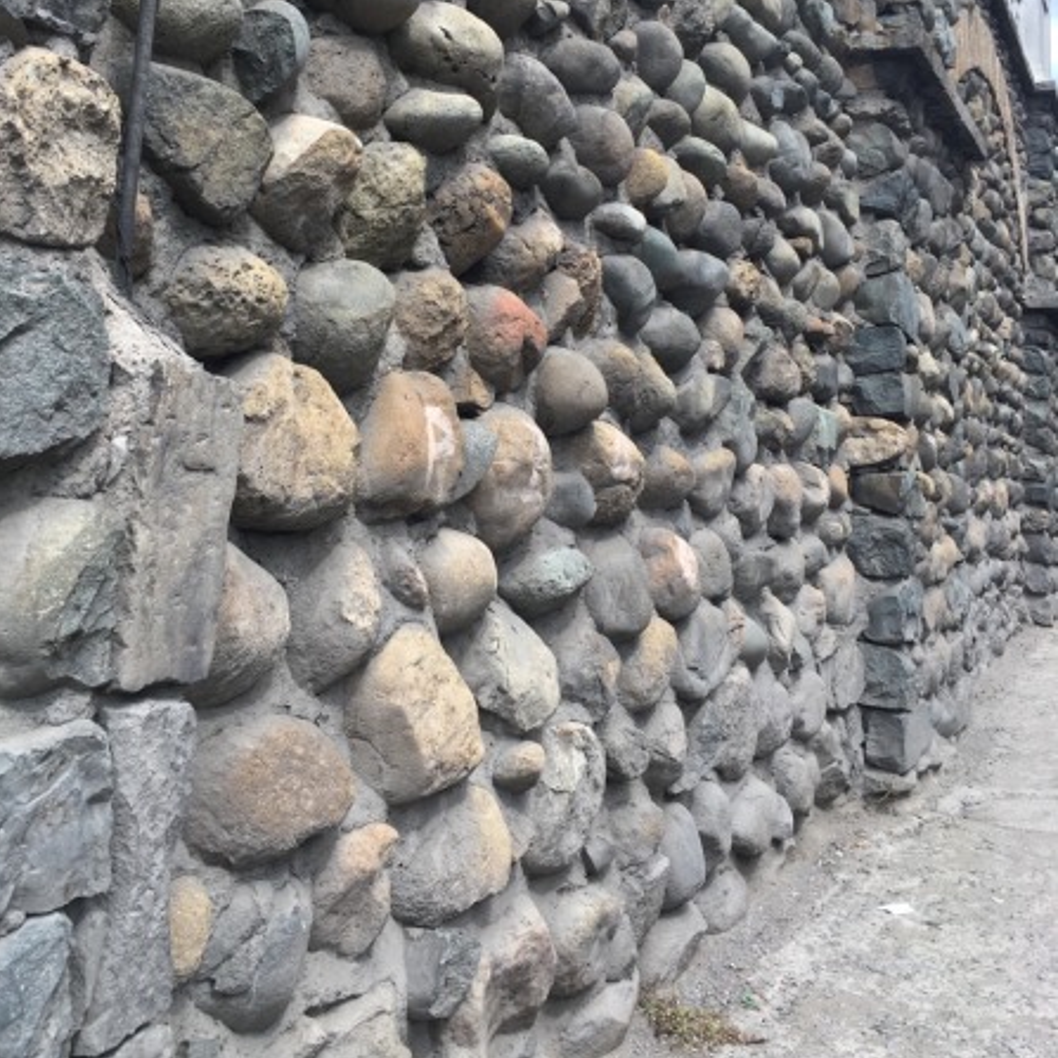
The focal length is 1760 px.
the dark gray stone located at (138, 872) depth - 180 centimeters.
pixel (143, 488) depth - 182 centimeters.
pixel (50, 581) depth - 170 centimeters.
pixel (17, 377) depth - 169 centimeters.
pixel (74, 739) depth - 172 centimeters.
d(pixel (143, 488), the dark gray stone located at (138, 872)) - 39 centimeters.
